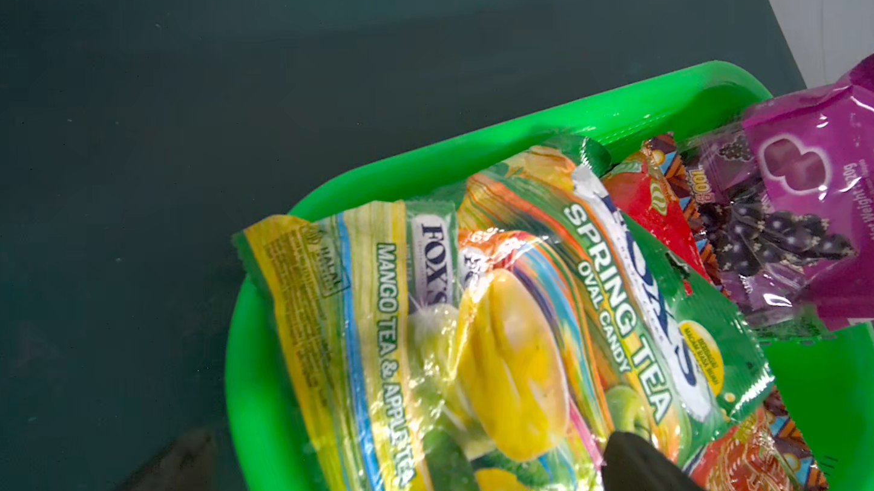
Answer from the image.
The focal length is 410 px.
TCP lateral offset to the basket at (833, 380): right by 289 millimetres
the purple bag at (845, 198) distance from fingertips: 267 millimetres
remaining stroke from fingertips to the basket at (833, 380): 140 millimetres
